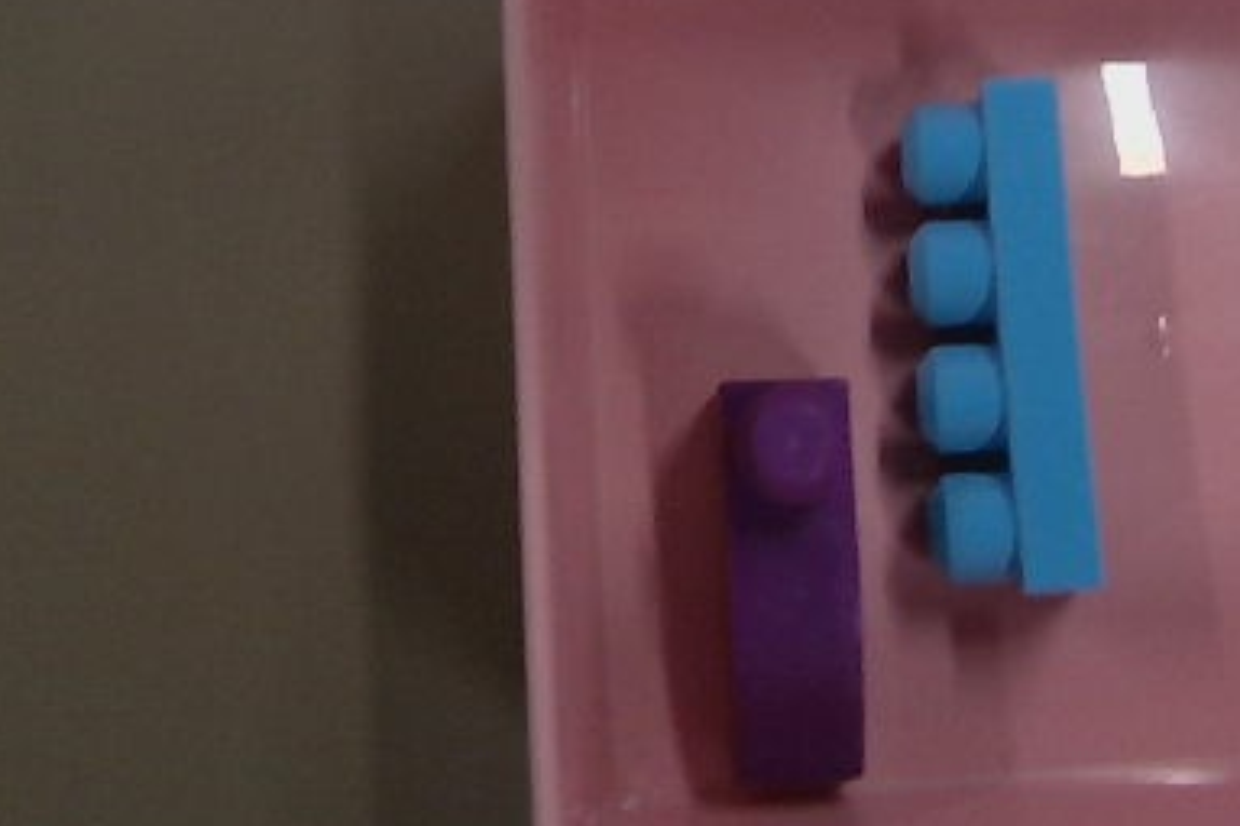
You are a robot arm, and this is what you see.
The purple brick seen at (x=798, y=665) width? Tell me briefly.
That'd be about 3 centimeters.
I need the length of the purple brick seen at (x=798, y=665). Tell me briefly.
I'd guess 10 centimeters.
